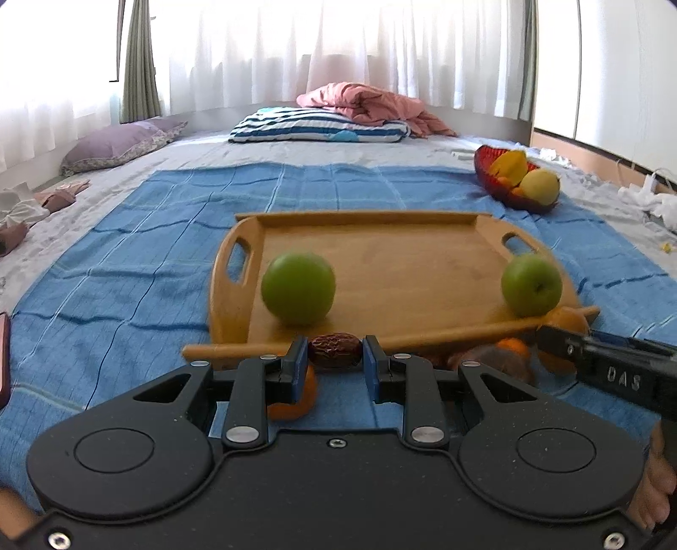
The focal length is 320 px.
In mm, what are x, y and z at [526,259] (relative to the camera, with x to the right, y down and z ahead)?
(170, -6, 248)

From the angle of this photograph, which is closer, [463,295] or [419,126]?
[463,295]

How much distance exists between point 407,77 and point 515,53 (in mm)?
784

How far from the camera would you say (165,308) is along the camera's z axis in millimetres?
279

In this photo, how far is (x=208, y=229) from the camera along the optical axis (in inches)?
16.43

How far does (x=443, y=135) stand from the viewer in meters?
1.487

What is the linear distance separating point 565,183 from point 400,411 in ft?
3.243

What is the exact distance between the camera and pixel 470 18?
4.263ft

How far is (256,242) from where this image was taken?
1.201 ft

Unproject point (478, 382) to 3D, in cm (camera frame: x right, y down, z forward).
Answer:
(4.1, 3.4, 8.1)

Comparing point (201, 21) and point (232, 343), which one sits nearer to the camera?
point (232, 343)

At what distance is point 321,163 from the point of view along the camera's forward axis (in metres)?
0.809

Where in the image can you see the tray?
(423, 325)

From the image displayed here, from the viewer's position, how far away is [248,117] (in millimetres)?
1224

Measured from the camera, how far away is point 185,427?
5.8cm

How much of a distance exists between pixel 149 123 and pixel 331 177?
124.7 centimetres

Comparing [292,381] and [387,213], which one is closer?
[292,381]

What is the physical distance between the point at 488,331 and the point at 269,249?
0.255 m
